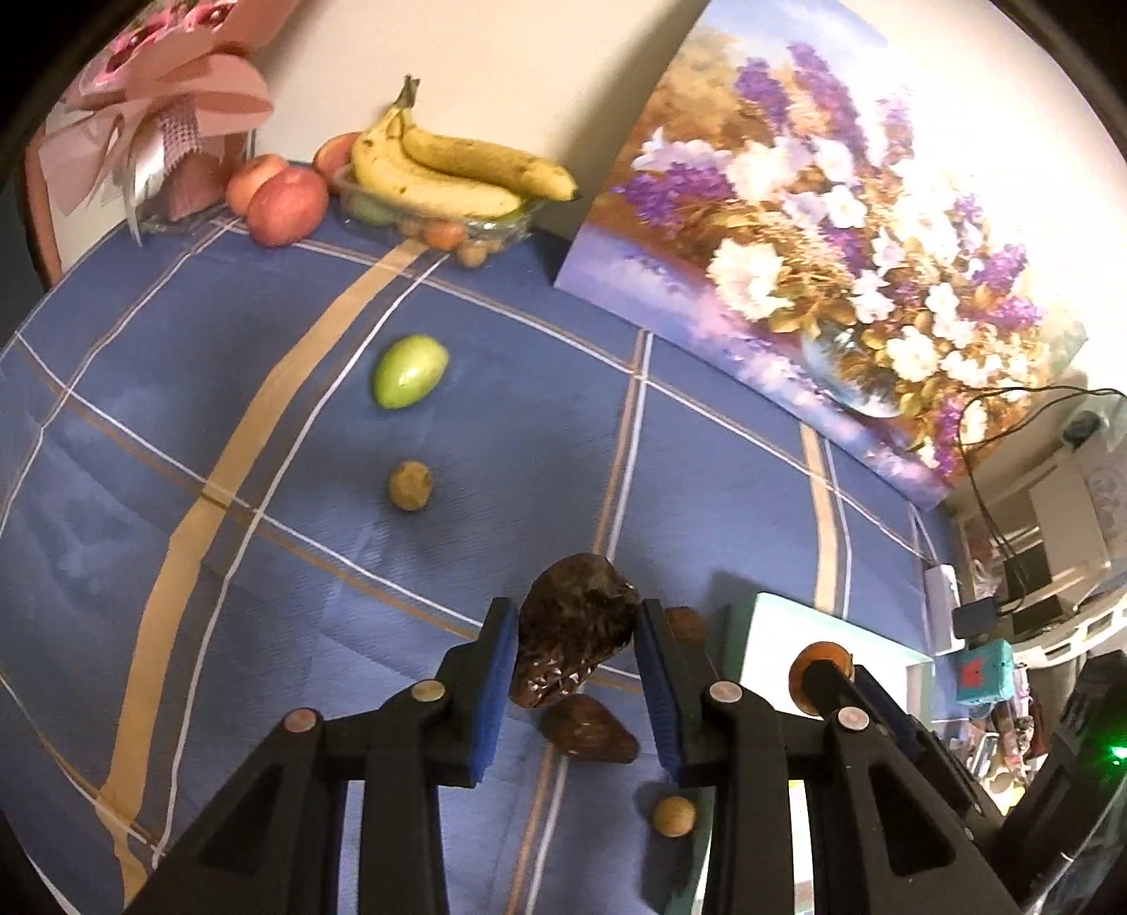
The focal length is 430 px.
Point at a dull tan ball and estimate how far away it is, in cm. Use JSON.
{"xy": [411, 485], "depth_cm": 21.3}
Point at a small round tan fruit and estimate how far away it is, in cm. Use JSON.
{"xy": [672, 816], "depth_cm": 18.3}
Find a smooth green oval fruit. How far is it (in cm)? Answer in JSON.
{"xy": [411, 370], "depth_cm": 23.0}
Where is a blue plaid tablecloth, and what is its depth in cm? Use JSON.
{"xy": [210, 437], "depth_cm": 18.9}
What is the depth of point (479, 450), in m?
0.254
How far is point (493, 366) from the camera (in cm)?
28.6
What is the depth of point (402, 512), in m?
0.222
